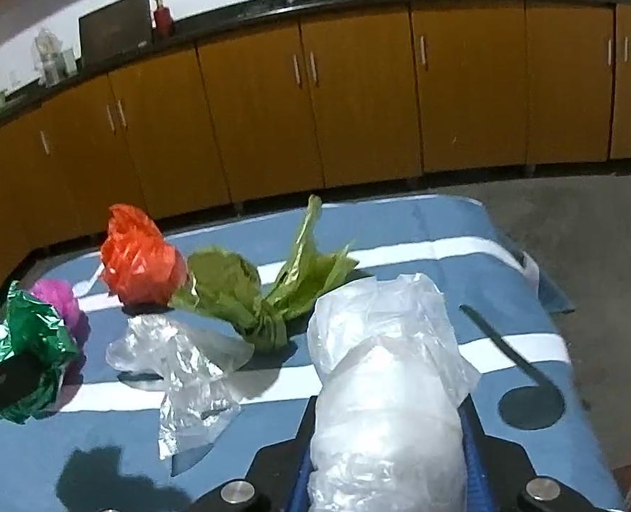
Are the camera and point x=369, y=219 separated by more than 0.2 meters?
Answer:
yep
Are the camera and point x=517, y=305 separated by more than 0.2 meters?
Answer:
yep
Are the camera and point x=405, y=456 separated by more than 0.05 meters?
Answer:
yep
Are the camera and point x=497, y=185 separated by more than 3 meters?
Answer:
nope
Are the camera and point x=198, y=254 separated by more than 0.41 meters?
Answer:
nope
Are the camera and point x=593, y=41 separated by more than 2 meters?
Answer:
nope
